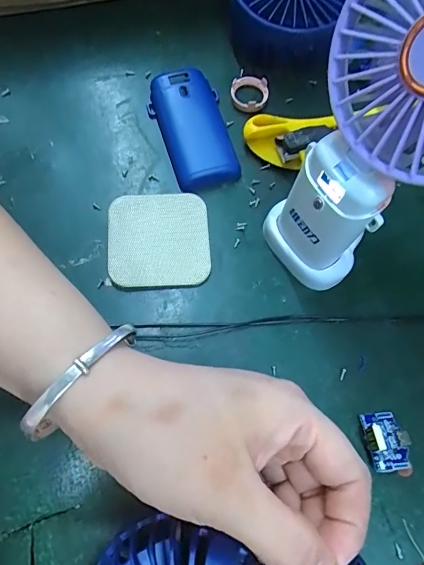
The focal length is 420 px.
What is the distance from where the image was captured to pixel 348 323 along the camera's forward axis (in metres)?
0.27

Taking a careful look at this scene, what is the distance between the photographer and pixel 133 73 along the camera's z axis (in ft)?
1.05

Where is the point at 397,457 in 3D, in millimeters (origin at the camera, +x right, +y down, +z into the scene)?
(102, 96, 233)

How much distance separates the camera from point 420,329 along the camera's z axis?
0.872 feet

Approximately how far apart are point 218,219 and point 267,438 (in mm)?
158

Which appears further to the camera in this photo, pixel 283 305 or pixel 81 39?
pixel 81 39

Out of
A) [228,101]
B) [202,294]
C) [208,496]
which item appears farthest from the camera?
[228,101]

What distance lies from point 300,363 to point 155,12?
0.30 m

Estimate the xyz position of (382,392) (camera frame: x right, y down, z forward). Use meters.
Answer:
(0.101, 0.065, 0.251)

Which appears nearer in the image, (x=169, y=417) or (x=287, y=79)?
(x=169, y=417)

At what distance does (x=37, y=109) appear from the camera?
30.4 cm

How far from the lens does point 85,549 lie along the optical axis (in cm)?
20.9

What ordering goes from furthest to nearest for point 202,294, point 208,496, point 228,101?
point 228,101 > point 202,294 > point 208,496

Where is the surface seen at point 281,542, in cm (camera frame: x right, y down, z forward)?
(2.4, 9.1, 14.6)

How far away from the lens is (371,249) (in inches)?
11.26

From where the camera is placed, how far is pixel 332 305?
27.0cm

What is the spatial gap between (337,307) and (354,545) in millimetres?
137

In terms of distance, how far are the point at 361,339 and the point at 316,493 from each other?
105 millimetres

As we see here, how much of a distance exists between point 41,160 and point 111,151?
48 mm

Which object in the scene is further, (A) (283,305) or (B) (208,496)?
(A) (283,305)

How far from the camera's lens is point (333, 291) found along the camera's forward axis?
0.895 ft

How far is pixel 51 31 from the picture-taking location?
332 mm

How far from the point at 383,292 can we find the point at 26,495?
24.0 cm
